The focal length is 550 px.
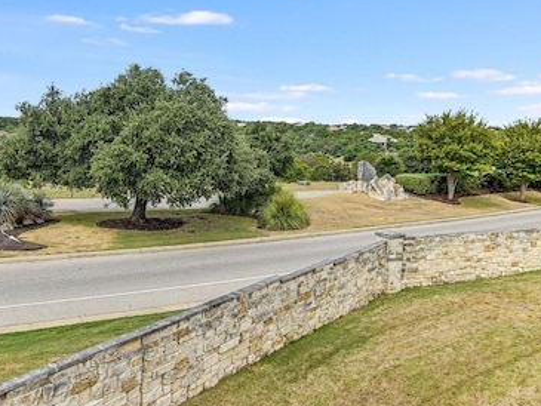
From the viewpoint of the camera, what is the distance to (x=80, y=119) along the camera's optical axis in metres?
21.8

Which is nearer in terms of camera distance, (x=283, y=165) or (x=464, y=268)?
(x=464, y=268)

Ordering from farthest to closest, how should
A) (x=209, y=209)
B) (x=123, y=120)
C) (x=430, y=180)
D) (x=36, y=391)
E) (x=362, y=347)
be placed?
1. (x=430, y=180)
2. (x=209, y=209)
3. (x=123, y=120)
4. (x=362, y=347)
5. (x=36, y=391)

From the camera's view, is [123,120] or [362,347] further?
[123,120]

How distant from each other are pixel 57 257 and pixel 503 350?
1253 cm

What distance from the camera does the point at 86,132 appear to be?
2059cm

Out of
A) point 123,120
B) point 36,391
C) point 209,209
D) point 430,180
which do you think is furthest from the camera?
point 430,180

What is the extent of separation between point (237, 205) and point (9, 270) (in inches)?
514

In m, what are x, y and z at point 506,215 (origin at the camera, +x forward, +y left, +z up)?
(32.29, -12.89, -0.57)

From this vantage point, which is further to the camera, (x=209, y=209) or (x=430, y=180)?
(x=430, y=180)

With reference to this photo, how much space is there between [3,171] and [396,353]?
18663mm

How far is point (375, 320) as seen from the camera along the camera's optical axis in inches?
459

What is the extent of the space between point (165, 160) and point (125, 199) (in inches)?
81.1

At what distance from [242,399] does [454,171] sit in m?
29.2

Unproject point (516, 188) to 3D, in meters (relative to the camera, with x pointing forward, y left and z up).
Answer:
(42.20, -17.65, 1.18)

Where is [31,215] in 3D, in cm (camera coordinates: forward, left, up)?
(2138, 970, -54)

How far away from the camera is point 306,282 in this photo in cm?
1034

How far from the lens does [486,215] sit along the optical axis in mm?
32072

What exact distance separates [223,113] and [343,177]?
3275 centimetres

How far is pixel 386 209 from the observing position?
1228 inches

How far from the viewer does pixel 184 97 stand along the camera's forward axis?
2219cm

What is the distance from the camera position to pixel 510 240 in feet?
52.8

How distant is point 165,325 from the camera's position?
23.3 feet
